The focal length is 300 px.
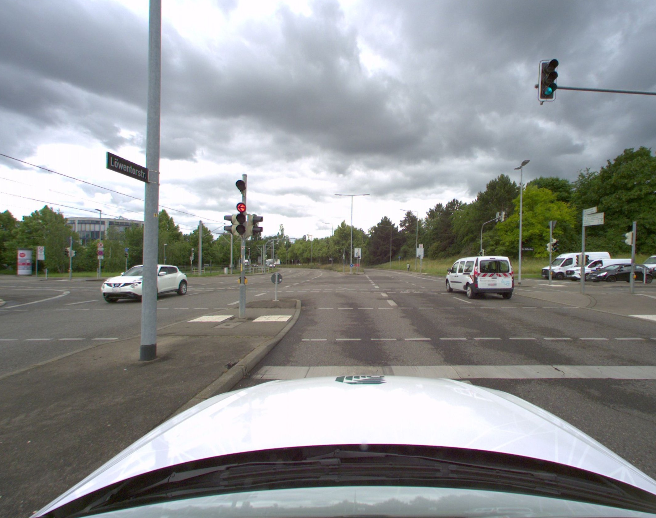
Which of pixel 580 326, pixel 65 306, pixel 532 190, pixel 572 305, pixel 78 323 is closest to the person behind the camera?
pixel 580 326

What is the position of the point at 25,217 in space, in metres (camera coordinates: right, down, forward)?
(-52.83, -7.07, 58.30)

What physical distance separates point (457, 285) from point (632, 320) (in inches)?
281

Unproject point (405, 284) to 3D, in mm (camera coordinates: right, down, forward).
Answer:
(5951, 1909, 22350)

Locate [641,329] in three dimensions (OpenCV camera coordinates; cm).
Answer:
(698, 156, 601)

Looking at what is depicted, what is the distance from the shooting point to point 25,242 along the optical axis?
56138 millimetres

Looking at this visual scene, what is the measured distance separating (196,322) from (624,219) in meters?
56.1

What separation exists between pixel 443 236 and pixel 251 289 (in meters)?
58.2

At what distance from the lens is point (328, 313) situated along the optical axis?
9.22m

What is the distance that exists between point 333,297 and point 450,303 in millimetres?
5025

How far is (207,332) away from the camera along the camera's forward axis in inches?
262

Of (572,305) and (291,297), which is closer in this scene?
(572,305)

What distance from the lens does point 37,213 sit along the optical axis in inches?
2331

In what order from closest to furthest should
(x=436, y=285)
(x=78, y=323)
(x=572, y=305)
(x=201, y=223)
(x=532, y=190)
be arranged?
(x=78, y=323)
(x=572, y=305)
(x=436, y=285)
(x=532, y=190)
(x=201, y=223)

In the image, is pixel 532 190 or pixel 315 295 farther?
pixel 532 190

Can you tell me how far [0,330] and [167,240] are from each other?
166ft

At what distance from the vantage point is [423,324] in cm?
716

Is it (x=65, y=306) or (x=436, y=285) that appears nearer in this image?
(x=65, y=306)

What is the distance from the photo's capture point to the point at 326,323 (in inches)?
302

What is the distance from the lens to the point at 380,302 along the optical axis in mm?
11322

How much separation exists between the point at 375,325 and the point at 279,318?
2.72 m

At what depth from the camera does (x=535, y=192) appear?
43.6 meters

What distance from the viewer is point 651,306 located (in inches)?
353
